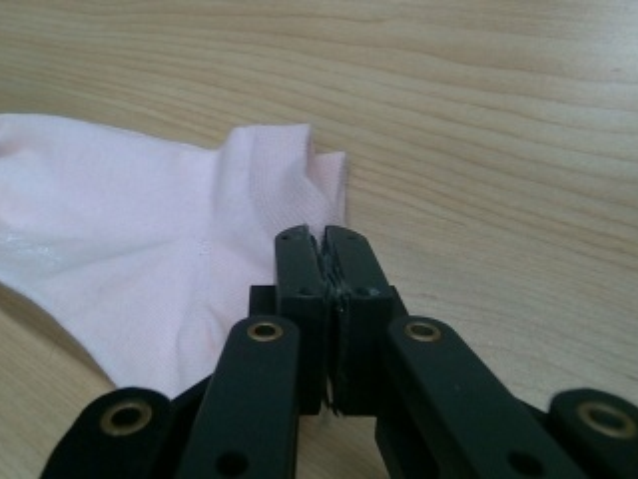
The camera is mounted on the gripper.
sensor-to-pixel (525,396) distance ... 10.8 centimeters
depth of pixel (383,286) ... 8.1 centimeters
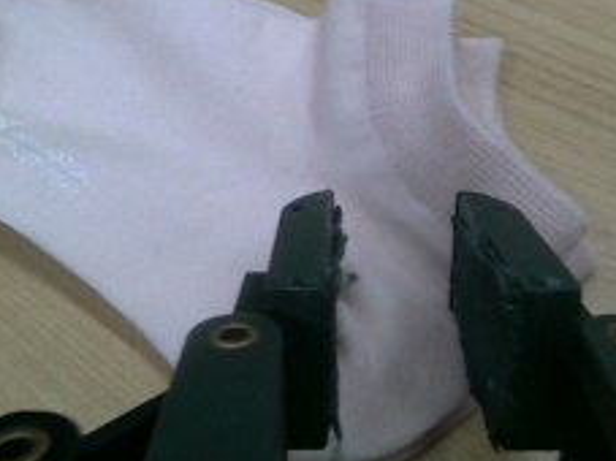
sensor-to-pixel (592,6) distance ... 13.8 centimeters
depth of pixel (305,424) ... 7.7 centimeters
